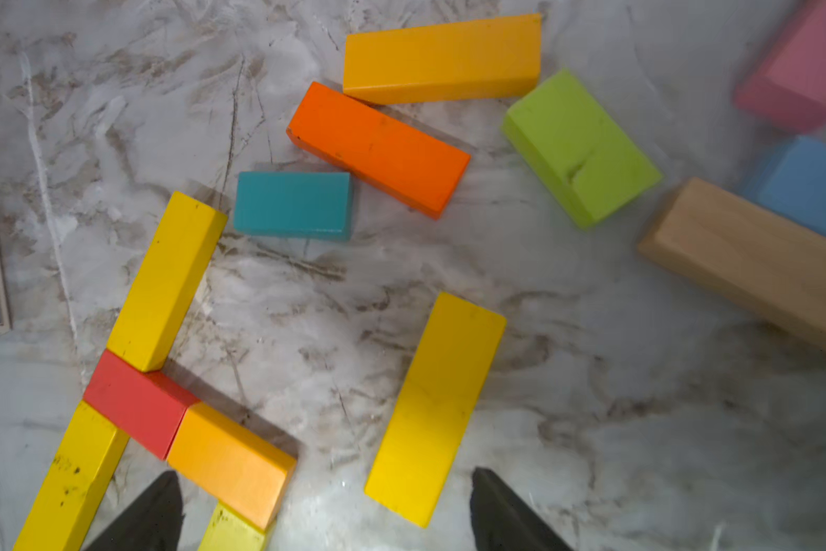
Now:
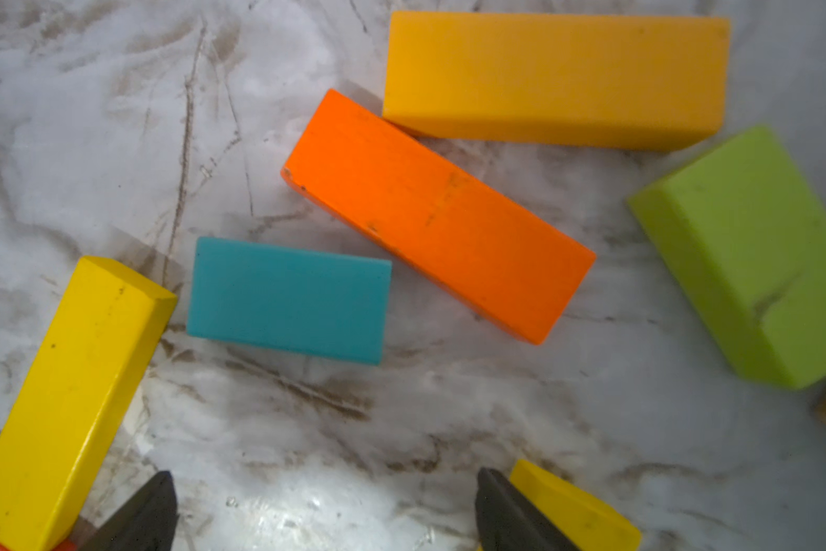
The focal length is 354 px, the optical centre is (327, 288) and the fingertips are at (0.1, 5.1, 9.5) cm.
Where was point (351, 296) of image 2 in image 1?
[326, 194]
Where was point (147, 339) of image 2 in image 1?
[210, 236]
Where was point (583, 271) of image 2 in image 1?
[464, 166]
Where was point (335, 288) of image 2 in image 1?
[317, 190]
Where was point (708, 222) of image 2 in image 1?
[535, 128]
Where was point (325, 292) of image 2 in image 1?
[311, 194]
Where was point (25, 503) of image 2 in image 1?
[140, 335]
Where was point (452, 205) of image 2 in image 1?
[384, 137]
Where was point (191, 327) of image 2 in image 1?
[235, 229]
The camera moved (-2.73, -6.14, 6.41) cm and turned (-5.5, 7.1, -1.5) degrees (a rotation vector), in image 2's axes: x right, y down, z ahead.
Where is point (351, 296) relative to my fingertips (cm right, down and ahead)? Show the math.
In image 1: (326, 194)
Lens distortion: small, but non-square pixels can throw off triangulation
Estimated depth ≈ 10.3 cm
Right of the camera = (x - centre x) * depth / focal length = (351 - 327) * 10.3 / 354 = 0.7 cm
Down from the camera = (y - centre y) * depth / focal length = (296 - 288) * 10.3 / 354 = 0.2 cm
From the fingertips = (right, down, depth) - fingertips = (0.7, 0.2, 10.3) - (0.1, 5.1, 9.5) = (0.6, -4.9, 0.8) cm
Between the fingers? no
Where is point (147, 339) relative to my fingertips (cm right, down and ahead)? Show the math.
In image 1: (210, 236)
Lens distortion: small
Without the rotation = (210, 236) rotated by (5.5, -7.1, 1.5) degrees = (158, 193)
Parallax in y = 193 - 339 = -146 px
Pixels from centre = 193 - 288 = -95 px
Depth = (focal length * move down - pixels from centre * move ahead) / parallax = (354 * (-6.14) - (-95) * 6.41) / (-146) = (-2173.56 - (-608.95)) / (-146) = -1564.61 / (-146) = 10.7 cm
Right of the camera ≈ -5.5 cm
Down from the camera ≈ 1.4 cm
From the fingertips = (right, down, depth) - fingertips = (-5.5, 1.4, 10.7) - (0.1, 5.1, 9.5) = (-5.6, -3.7, 1.2) cm
Between the fingers? no
